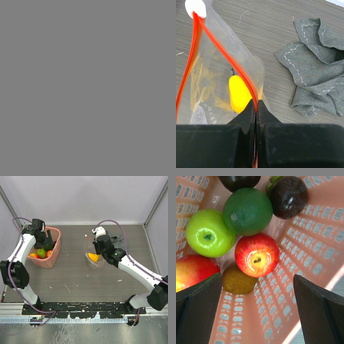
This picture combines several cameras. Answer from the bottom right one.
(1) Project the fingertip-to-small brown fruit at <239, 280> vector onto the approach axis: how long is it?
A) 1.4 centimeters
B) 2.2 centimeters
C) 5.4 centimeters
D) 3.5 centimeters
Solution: C) 5.4 centimeters
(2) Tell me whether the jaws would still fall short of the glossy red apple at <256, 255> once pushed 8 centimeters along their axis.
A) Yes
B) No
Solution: B) No
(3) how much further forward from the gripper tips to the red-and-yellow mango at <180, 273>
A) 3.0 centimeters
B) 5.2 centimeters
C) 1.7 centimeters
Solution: C) 1.7 centimeters
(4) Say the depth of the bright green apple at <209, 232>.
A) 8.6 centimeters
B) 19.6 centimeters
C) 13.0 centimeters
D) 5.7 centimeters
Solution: B) 19.6 centimeters
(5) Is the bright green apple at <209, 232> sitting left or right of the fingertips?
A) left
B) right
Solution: A) left
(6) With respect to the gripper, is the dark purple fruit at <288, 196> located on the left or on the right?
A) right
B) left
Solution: A) right
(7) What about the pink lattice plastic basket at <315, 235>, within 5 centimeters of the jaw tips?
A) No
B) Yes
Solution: A) No
